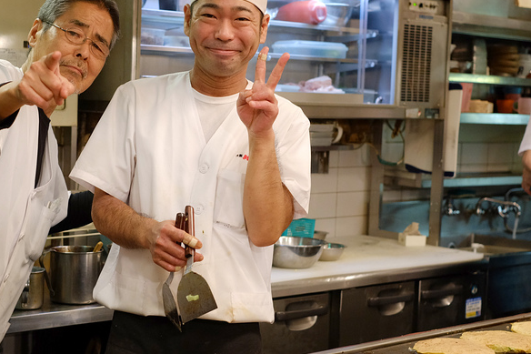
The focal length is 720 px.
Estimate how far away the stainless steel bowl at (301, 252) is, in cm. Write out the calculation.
Opposite edges: (273, 251), (321, 254)
Physical span ≈ 22.9 cm
Span in pixels = √((321 - 273)² + (254 - 251)²) = 48 px
Depth = focal length × physical span / span in pixels = 720 × 22.9 / 48 = 343.5 cm
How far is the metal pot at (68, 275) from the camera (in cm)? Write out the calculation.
Opposite edges: (41, 258), (103, 258)
Physical span ≈ 23.9 cm
Span in pixels = 103 - 41 = 62 px
Depth = focal length × physical span / span in pixels = 720 × 23.9 / 62 = 277.5 cm
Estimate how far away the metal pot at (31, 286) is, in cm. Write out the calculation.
Opposite edges: (43, 267), (25, 310)
Physical span ≈ 17.4 cm
Span in pixels = √((43 - 25)² + (310 - 267)²) = 47 px
Depth = focal length × physical span / span in pixels = 720 × 17.4 / 47 = 266.6 cm
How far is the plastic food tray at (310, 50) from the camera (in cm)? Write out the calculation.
Opposite edges: (272, 46), (347, 51)
Physical span ≈ 39.7 cm
Span in pixels = √((347 - 272)² + (51 - 46)²) = 75 px
Depth = focal length × physical span / span in pixels = 720 × 39.7 / 75 = 381.1 cm
